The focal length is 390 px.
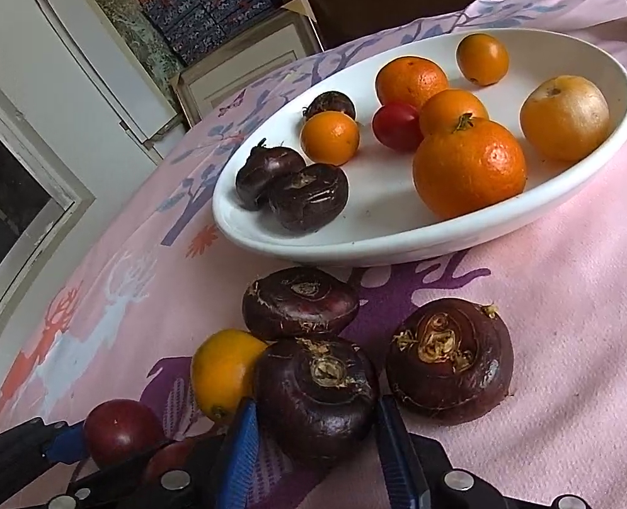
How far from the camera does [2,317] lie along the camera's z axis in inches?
36.28

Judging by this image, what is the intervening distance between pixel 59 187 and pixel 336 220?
4.465 feet

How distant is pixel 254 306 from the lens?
144mm

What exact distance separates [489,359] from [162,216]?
1.169 feet

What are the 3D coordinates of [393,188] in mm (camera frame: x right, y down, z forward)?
(41, -35, 198)

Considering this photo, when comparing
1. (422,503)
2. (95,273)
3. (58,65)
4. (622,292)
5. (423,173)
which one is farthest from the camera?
(58,65)

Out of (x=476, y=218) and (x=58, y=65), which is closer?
(x=476, y=218)

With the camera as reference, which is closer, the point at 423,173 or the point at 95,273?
the point at 423,173

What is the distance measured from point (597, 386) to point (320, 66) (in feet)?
1.649

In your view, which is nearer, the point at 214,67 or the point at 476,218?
the point at 476,218

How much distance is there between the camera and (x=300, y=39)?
1.065m

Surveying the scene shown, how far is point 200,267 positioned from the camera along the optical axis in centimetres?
25.8

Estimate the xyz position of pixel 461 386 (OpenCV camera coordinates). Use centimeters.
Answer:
(4.1, 3.5, 9.7)

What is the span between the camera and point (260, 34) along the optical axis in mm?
1109

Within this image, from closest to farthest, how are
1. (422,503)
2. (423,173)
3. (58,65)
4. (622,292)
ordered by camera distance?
(422,503) < (622,292) < (423,173) < (58,65)

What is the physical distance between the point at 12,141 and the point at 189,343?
1.350 metres

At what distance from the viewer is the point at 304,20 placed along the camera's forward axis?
1.021 metres

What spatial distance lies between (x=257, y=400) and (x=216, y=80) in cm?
139.3

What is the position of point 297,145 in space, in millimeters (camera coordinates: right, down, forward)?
(-12, -85, 294)

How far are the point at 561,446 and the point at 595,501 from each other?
0.067 ft

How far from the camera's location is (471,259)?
14.7 cm

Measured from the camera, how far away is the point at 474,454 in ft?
0.315

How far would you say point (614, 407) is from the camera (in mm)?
81
